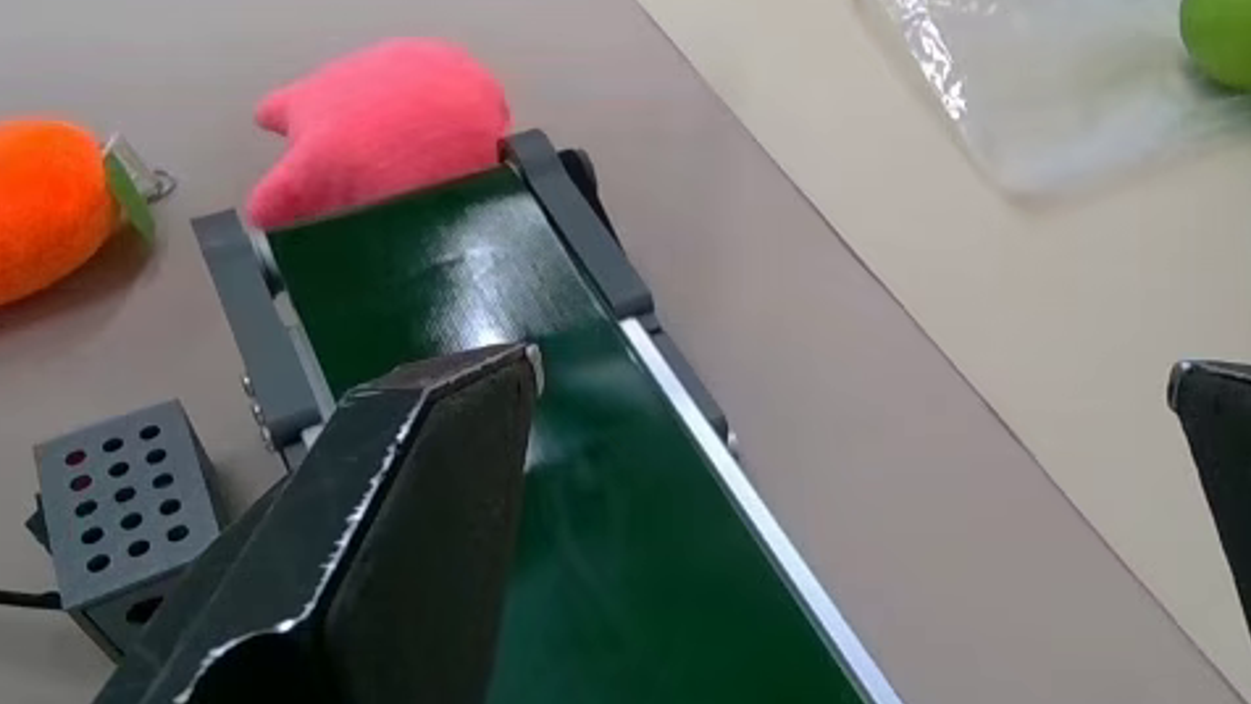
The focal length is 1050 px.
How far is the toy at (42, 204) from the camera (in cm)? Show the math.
Real size ~ 6.0 cm
Edge pixels: (42, 122), (42, 290)
Apparent size = 290 - 122 = 168 px
Distance = focal length * real size / apparent size = 1050 * 6.0 / 168 = 37.5 cm
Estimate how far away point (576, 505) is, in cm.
26.5
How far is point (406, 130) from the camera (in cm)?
39.2
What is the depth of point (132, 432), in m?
0.30
